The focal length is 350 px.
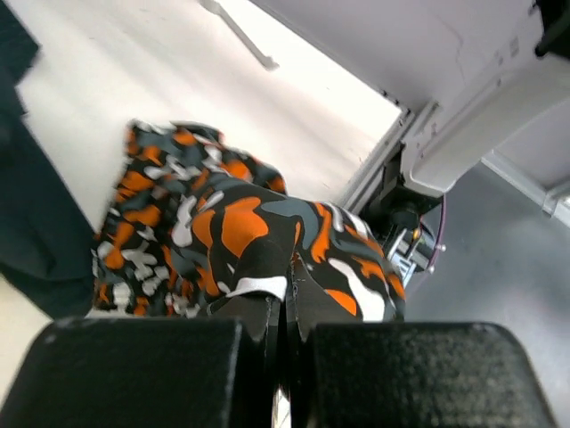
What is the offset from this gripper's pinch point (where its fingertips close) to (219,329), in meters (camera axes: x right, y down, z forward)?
(-0.005, -0.007, -0.115)

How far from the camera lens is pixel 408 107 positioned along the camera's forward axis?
69.9cm

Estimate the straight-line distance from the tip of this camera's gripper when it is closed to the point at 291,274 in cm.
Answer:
3.7

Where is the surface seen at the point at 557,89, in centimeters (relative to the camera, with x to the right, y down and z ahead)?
(18.9, -8.9, 24.3)

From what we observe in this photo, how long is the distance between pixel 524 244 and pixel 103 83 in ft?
2.45

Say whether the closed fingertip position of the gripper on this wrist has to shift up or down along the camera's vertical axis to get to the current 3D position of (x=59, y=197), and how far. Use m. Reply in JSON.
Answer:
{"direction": "up", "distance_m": 0.042}

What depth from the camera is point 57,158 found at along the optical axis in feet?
1.55

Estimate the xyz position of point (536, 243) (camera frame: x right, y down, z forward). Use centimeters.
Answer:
(43.8, 4.8, 60.7)

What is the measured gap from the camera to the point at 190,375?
0.03 metres

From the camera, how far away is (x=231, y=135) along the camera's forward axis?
0.55 m

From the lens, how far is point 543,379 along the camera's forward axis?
50.8 cm

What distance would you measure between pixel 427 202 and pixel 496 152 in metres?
0.37

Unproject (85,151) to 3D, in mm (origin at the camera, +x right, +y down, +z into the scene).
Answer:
(-287, -93, 487)

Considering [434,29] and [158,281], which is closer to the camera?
[158,281]

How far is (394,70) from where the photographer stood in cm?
69.0

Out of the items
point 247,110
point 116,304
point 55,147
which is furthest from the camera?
point 247,110

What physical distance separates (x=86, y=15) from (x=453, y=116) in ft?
2.01

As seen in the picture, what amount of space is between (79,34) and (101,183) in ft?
0.93

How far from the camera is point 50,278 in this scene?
39.3 centimetres

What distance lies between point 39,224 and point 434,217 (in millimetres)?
563

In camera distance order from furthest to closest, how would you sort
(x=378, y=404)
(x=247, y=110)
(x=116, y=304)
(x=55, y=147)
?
(x=247, y=110) > (x=55, y=147) > (x=116, y=304) > (x=378, y=404)

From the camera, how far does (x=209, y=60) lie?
0.61 meters

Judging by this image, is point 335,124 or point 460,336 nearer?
point 460,336

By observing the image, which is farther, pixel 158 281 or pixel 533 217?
pixel 533 217

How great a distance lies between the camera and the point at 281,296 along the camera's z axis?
0.09 metres

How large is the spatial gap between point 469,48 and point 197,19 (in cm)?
48.7

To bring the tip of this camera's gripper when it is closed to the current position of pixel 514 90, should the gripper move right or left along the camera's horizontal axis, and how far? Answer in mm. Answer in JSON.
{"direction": "right", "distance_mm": 171}
